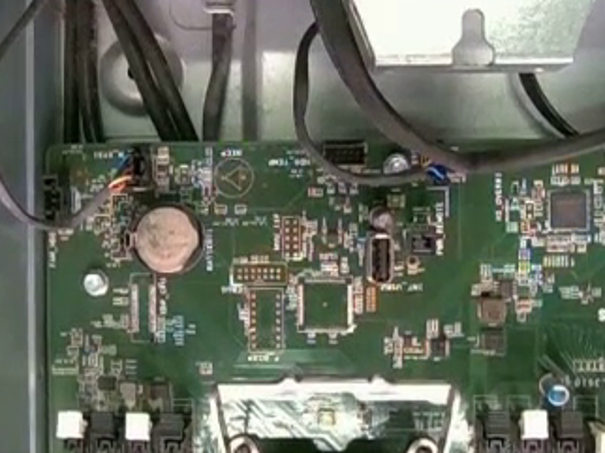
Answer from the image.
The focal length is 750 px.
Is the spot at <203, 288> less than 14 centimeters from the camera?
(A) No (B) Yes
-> A
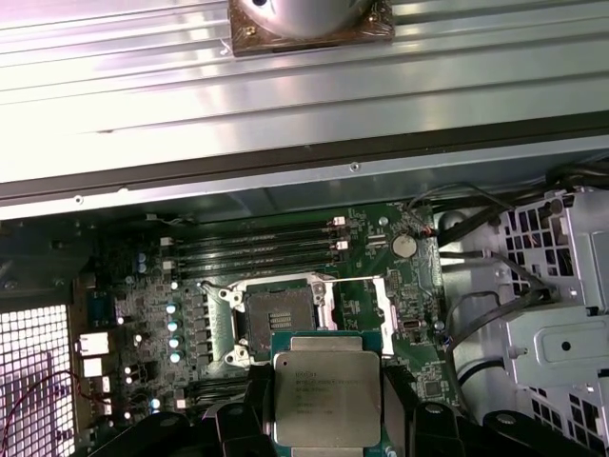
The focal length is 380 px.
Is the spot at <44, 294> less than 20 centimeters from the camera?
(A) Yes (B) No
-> B
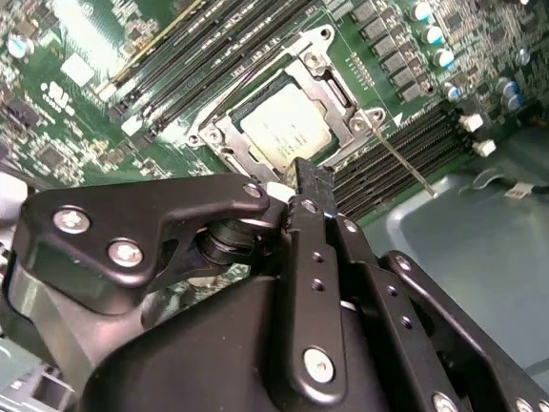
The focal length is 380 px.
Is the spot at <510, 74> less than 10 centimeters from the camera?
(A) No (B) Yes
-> A
